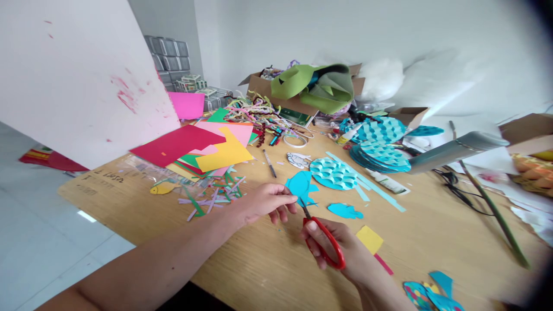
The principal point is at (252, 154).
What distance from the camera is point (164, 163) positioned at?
350 mm

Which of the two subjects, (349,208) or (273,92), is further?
(273,92)

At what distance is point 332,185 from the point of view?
36.8 cm

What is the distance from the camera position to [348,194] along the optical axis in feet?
1.183

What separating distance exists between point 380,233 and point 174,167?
1.692ft

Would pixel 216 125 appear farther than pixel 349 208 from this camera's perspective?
Yes

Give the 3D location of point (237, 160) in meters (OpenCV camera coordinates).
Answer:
(-0.041, 0.022, 0.378)

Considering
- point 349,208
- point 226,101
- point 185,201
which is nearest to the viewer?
point 185,201

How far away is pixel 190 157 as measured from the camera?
369mm

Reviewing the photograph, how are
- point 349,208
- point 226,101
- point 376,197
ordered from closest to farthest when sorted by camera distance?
1. point 349,208
2. point 376,197
3. point 226,101

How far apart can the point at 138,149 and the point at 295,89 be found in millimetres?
480

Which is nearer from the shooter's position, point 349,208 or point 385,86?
point 349,208

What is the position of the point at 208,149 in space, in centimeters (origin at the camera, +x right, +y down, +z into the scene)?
(-12.9, -2.1, 39.6)

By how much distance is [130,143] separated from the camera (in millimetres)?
358

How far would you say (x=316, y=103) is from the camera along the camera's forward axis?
1.285ft

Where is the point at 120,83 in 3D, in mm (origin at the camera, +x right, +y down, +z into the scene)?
(-265, -190, 271)

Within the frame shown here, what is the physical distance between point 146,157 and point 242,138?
27.6 cm

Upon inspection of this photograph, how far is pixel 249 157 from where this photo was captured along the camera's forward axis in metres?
0.394

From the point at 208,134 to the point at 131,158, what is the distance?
0.217 meters

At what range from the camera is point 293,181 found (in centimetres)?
26.7

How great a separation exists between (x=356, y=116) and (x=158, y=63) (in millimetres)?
983

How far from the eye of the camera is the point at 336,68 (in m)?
0.400

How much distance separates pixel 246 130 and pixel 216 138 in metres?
0.108
